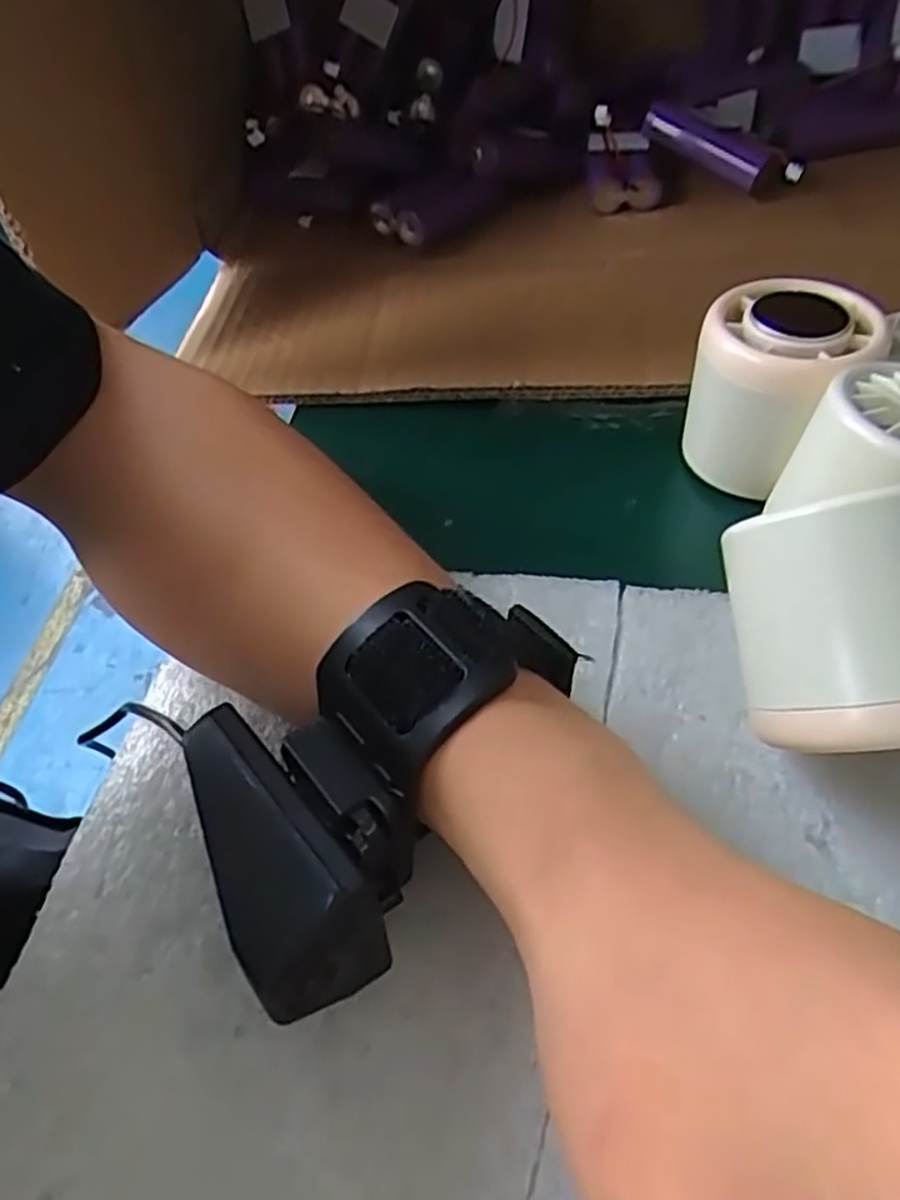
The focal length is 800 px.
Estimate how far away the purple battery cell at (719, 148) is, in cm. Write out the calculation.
Opposite edges: (648, 110), (769, 177)
True span ~ 6.9 cm
Apparent span = sqrt((769 - 648)**2 + (177 - 110)**2) = 138 px
Distance from the camera = focal length * true span / apparent span = 800 * 6.9 / 138 = 40.0 cm
